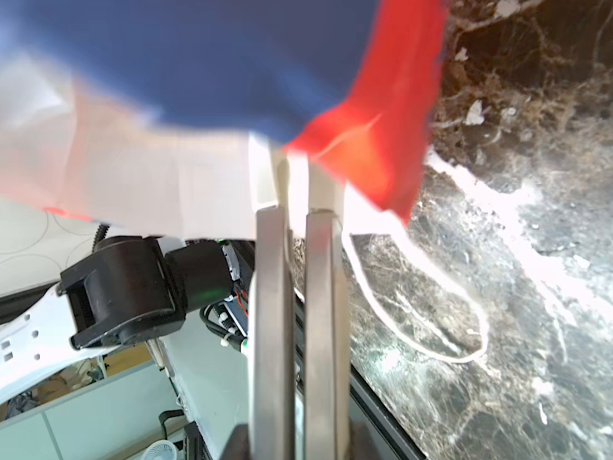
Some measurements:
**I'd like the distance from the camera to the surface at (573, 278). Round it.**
I'd estimate 15 cm.

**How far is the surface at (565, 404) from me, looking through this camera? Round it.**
Looks like 17 cm.

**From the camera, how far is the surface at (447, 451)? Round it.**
Depth: 23 cm.

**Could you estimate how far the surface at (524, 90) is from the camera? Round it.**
Depth: 15 cm.

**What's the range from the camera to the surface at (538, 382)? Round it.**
Approximately 17 cm.

